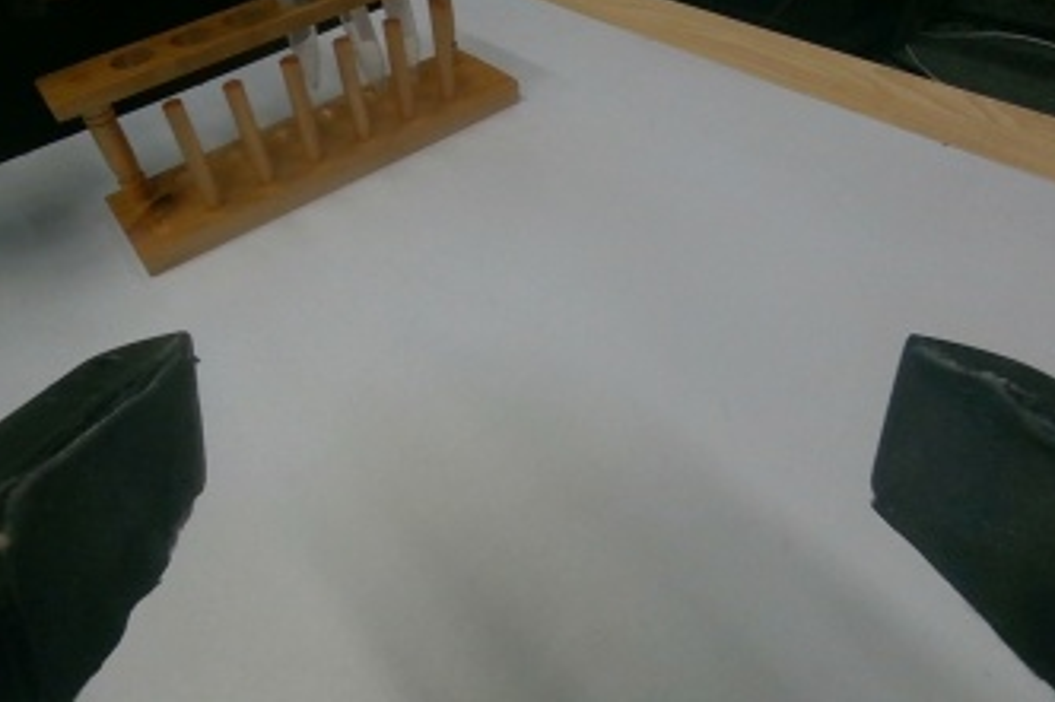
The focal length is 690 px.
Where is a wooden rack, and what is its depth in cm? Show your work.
Position in the image: (182, 208)
Endpoints: (111, 170), (452, 39)
Size in pixels = sqrt((452 - 111)^2 + (170 - 39)^2) = 365 px
Actual size: about 20.3 cm
Distance = focal length * actual size / size in pixels = 690 * 20.3 / 365 = 38.4 cm
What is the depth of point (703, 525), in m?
0.228
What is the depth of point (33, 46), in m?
0.476
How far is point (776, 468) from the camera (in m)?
0.240
